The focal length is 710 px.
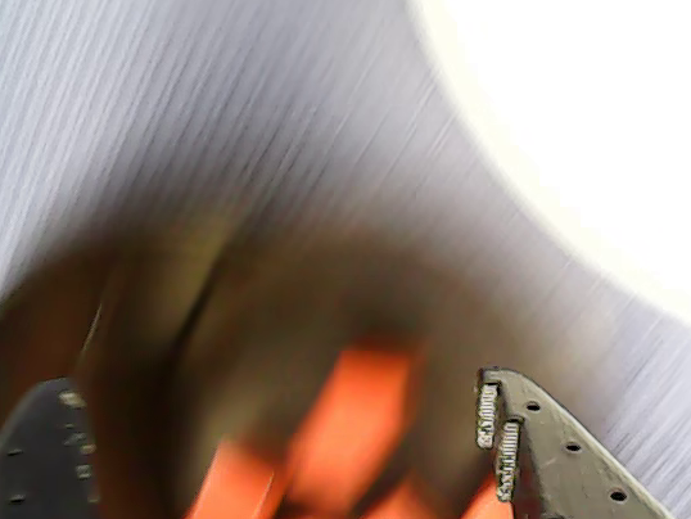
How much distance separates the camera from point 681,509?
0.205 m

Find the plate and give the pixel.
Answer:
[592,95]

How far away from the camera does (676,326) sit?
7.77 inches

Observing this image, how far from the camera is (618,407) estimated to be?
20.6 centimetres

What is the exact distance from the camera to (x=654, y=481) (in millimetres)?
208
